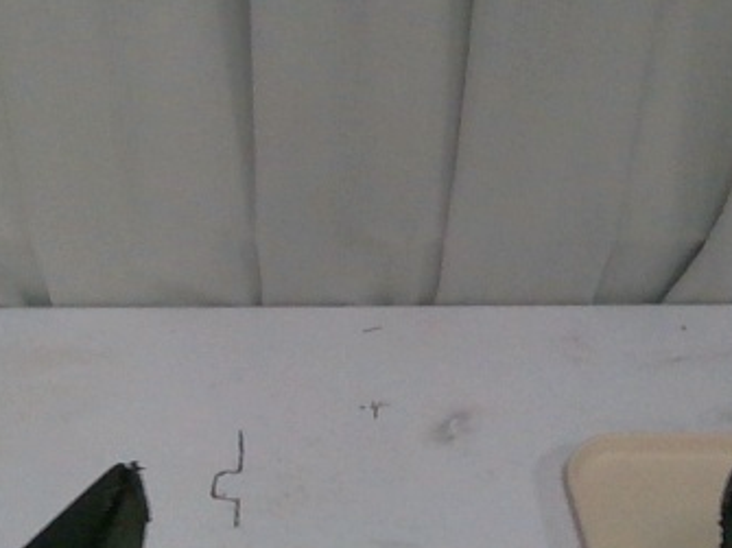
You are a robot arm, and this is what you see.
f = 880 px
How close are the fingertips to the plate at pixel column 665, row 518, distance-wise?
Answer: About 39.0 cm
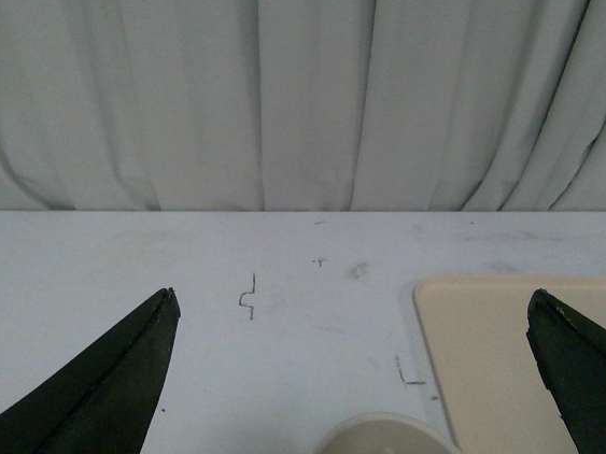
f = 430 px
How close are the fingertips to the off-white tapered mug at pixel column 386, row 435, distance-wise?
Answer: About 19.8 cm
